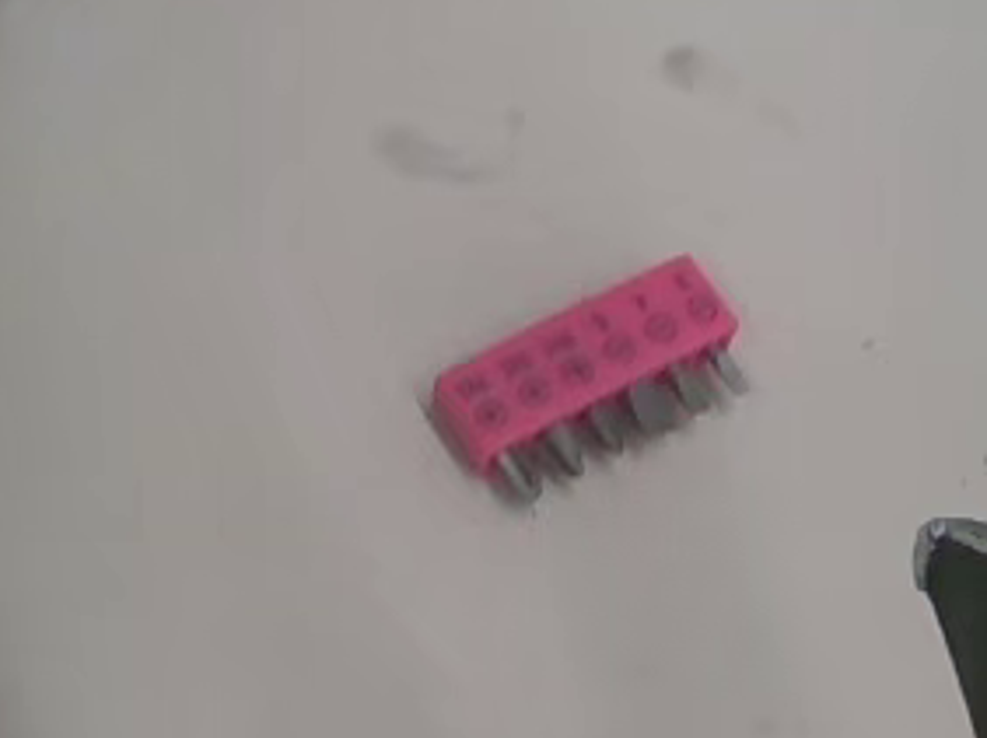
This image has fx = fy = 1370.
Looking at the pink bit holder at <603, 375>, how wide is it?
~2 centimeters
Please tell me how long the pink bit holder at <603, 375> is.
~5 centimeters
